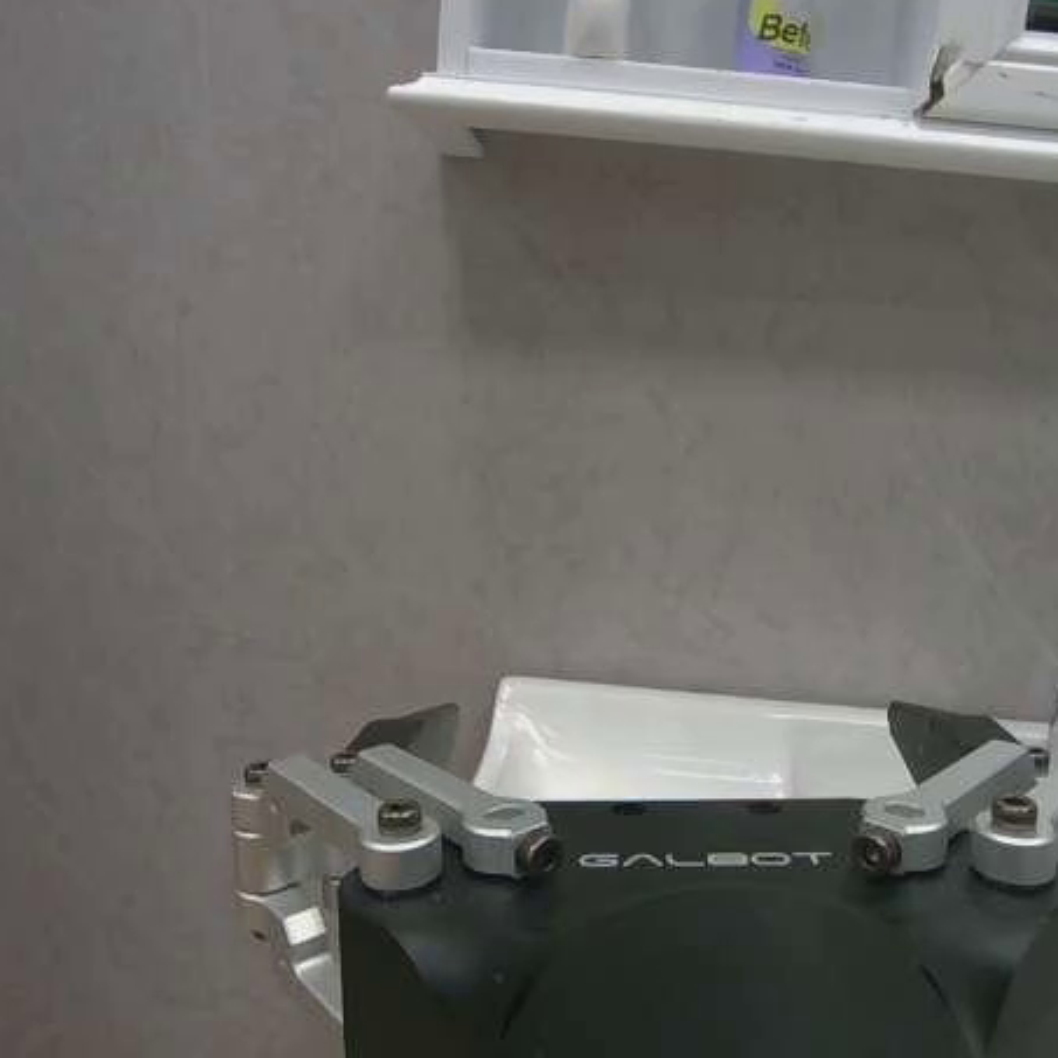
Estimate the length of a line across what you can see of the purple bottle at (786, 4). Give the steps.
Real span: about 4.2 cm
Opposite edges: (740, 1), (812, 7)
Span in the image = sqrt((812 - 740)^2 + (7 - 1)^2) = 72 px
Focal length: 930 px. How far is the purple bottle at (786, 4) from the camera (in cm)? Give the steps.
Depth = focal length * real span / span in the image = 930 * 4.2 / 72 = 54.2 cm
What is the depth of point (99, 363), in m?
0.649
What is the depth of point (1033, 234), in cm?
62.0
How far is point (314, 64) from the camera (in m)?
0.612
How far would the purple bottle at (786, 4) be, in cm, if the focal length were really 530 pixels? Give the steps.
Depth = focal length * real span / span in the image = 530 * 4.2 / 72 = 30.9 cm
